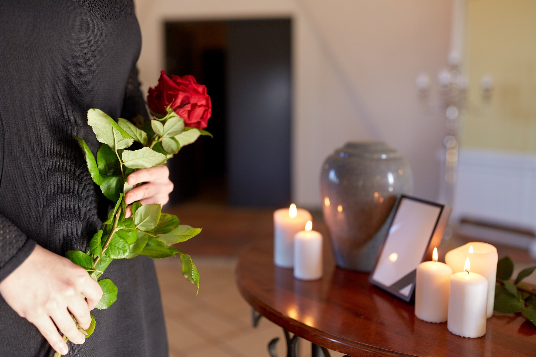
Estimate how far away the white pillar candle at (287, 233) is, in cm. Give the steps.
Edge pixels: (301, 208), (278, 266)
Actual span ≈ 14.9 cm
Apparent span = √((301 - 278)² + (266 - 208)²) = 62 px
Focal length ≈ 430 px
Depth = focal length × actual span / apparent span = 430 × 14.9 / 62 = 103.3 cm
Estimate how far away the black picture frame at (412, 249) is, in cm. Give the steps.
Edge pixels: (427, 201), (392, 294)
Actual span ≈ 18.3 cm
Apparent span = √((427 - 392)² + (294 - 201)²) = 99 px
Depth = focal length × actual span / apparent span = 430 × 18.3 / 99 = 79.5 cm
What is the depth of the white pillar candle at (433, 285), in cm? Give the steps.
Edge pixels: (436, 248), (428, 322)
Actual span ≈ 12.1 cm
Apparent span = √((436 - 428)² + (322 - 248)²) = 74 px
Depth = focal length × actual span / apparent span = 430 × 12.1 / 74 = 70.3 cm
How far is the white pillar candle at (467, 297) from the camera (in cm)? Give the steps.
Edge pixels: (468, 257), (463, 336)
Actual span ≈ 12.0 cm
Apparent span = √((468 - 463)² + (336 - 257)²) = 79 px
Depth = focal length × actual span / apparent span = 430 × 12.0 / 79 = 65.3 cm
